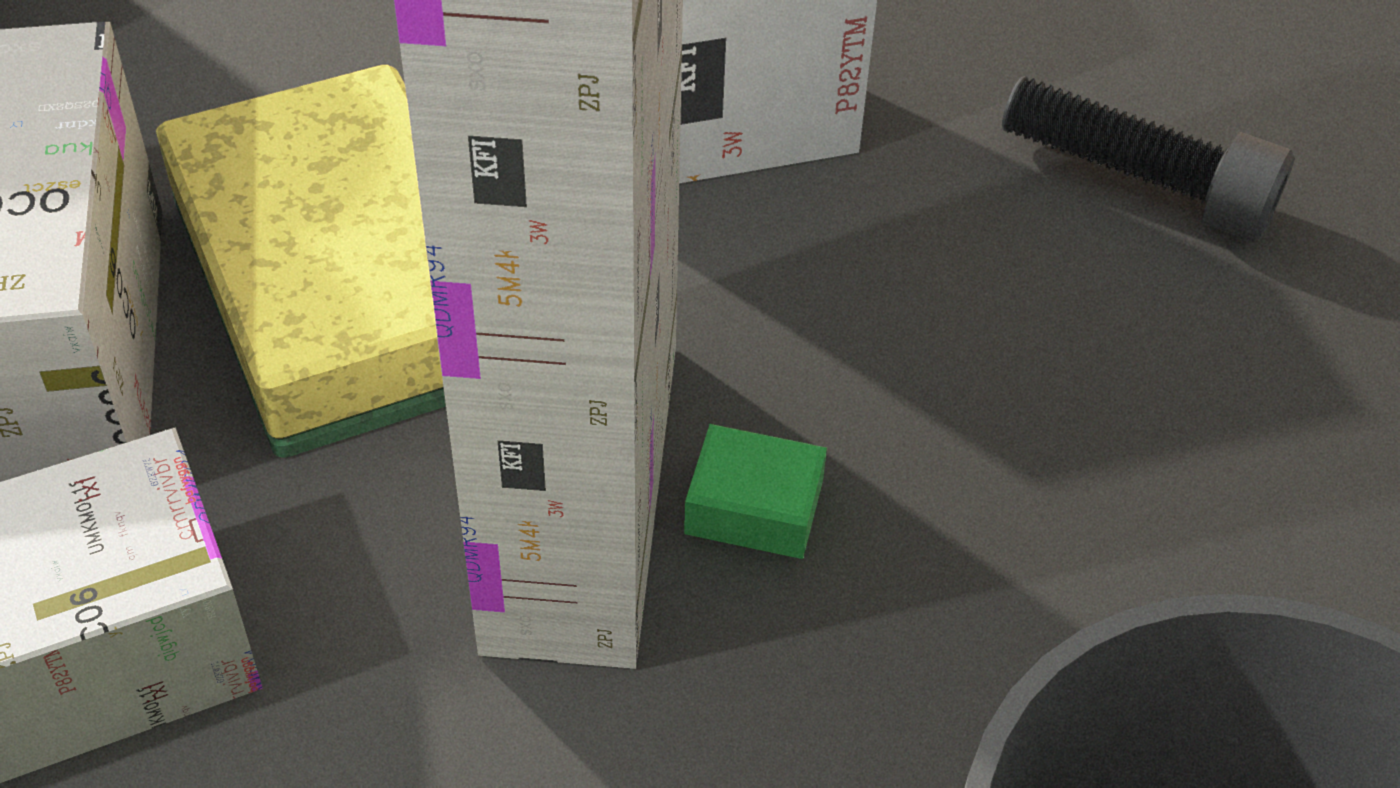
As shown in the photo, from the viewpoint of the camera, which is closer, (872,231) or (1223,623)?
(1223,623)

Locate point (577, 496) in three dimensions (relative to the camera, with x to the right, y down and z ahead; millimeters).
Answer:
(-22, 19, 326)

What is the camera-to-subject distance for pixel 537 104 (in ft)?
0.84

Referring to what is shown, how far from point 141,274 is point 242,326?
3.9cm

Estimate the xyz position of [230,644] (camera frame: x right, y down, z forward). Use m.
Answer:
(-0.092, 0.049, 0.349)

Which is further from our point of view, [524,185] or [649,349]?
[649,349]

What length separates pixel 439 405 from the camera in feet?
1.35

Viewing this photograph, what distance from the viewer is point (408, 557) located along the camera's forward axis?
1.270 ft

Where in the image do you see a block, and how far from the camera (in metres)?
[755,491], 0.383 metres

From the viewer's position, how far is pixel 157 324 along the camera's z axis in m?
0.43

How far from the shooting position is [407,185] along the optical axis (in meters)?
0.43

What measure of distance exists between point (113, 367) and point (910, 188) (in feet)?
0.68

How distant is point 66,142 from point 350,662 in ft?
0.42

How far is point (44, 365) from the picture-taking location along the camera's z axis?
358mm

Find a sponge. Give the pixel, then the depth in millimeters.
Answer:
[314,253], 410 millimeters

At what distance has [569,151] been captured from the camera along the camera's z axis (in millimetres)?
264

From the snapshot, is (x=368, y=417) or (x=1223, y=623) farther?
(x=368, y=417)

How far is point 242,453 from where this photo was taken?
0.41 m

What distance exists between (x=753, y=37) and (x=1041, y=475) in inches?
5.03
